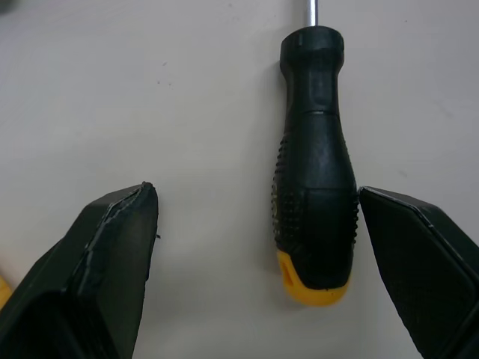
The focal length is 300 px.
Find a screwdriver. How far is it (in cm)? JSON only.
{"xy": [315, 196], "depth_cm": 8.6}
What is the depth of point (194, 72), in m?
0.11
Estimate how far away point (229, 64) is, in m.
0.11
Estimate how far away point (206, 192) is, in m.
0.10
